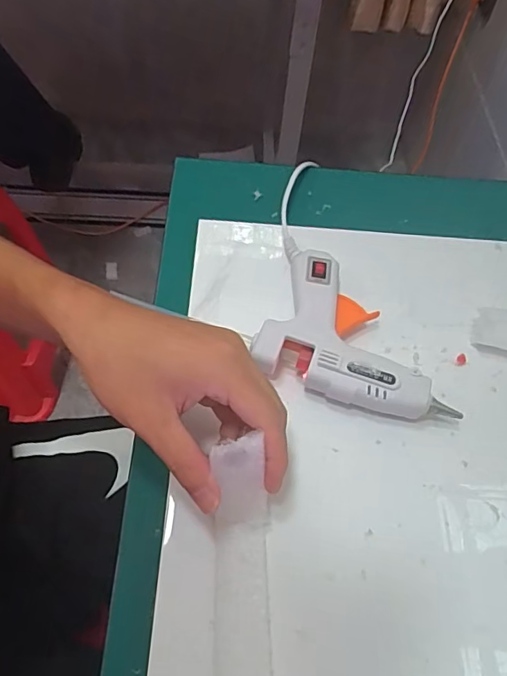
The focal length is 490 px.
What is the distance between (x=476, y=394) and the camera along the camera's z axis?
0.339m

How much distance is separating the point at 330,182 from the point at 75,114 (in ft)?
5.196

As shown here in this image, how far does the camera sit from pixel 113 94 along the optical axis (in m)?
1.728

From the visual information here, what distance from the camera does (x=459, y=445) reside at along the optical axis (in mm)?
317

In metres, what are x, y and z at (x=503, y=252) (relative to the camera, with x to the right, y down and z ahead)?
(0.206, -0.067, 0.417)

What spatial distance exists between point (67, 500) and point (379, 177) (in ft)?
1.317

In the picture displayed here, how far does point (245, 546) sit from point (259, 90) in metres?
1.590

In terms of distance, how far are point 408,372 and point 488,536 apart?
110mm

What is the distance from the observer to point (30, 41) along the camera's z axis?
163.4 cm

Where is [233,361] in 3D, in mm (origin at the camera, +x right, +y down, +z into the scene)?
(-10, 13, 244)

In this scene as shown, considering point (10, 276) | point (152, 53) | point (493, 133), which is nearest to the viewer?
point (10, 276)

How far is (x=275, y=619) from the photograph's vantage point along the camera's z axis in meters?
0.250

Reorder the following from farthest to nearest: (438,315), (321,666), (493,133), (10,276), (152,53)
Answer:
(152,53) → (493,133) → (438,315) → (10,276) → (321,666)

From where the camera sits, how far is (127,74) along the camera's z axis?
5.531ft

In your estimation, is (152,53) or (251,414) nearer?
(251,414)

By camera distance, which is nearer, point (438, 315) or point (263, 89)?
point (438, 315)

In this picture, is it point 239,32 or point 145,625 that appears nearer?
point 145,625

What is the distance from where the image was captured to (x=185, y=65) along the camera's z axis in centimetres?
161.9

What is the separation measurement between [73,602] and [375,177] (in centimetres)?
46.0

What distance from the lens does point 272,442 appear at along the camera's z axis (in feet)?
0.831

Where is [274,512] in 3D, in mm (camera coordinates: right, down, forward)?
(13, 105, 284)

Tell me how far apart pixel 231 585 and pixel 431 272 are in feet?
0.918

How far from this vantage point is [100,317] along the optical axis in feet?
0.862
